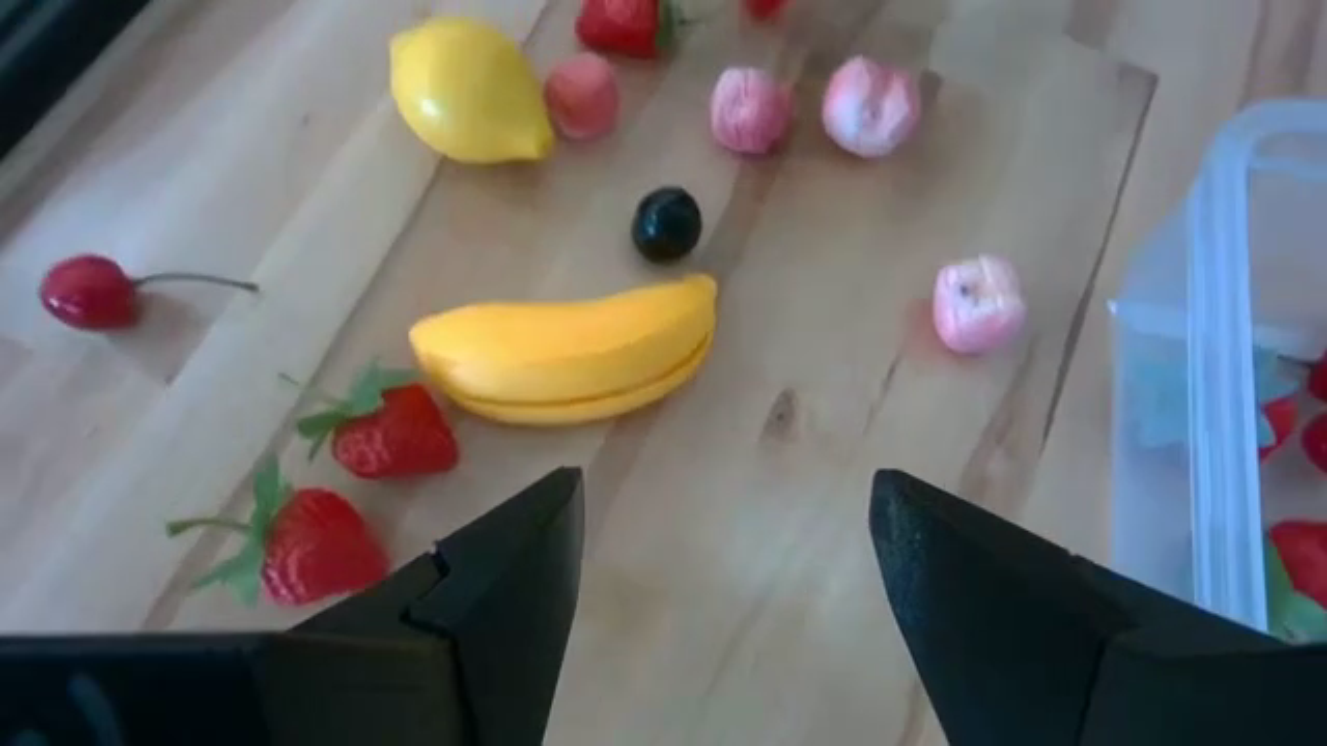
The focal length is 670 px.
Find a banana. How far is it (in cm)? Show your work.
Pixel: (565, 347)
Endpoints: (428, 377), (712, 338)
Apparent size = √((712 - 428)² + (377 - 338)²) = 287 px
True size ≈ 8.6 cm
Depth = focal length × true size / apparent size = 670 × 8.6 / 287 = 20.1 cm
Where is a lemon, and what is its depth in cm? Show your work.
Pixel: (471, 92)
Endpoints: (393, 97), (541, 83)
Apparent size = √((541 - 393)² + (97 - 83)²) = 149 px
True size ≈ 4.7 cm
Depth = focal length × true size / apparent size = 670 × 4.7 / 149 = 21.1 cm
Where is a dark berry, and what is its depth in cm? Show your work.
Pixel: (664, 220)
Endpoints: (666, 187), (666, 262)
Apparent size = 262 - 187 = 75 px
True size ≈ 2.4 cm
Depth = focal length × true size / apparent size = 670 × 2.4 / 75 = 21.4 cm
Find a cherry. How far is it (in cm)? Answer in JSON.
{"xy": [88, 295], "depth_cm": 20.0}
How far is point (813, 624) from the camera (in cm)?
20.3
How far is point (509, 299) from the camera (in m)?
0.226
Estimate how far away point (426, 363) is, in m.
0.198
